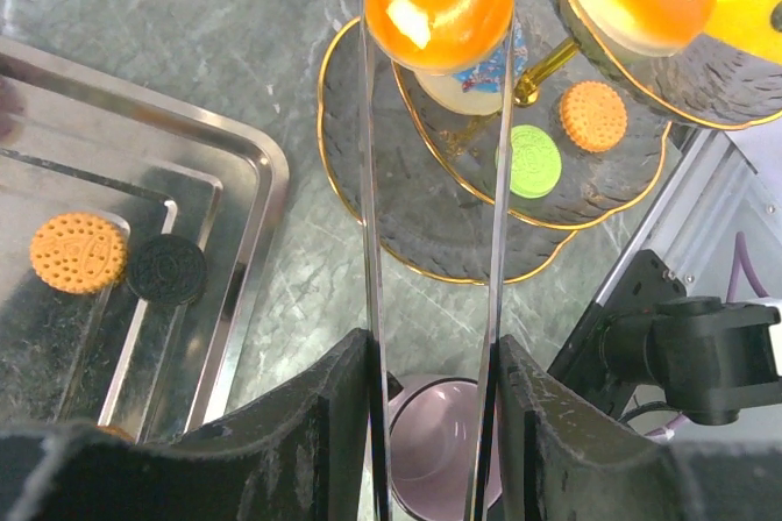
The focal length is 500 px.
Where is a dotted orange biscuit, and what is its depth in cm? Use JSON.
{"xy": [79, 243], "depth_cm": 29.9}
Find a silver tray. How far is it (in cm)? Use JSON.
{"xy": [90, 145], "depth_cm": 31.7}
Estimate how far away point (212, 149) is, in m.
0.346
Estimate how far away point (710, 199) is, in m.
0.547
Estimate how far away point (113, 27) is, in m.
0.330
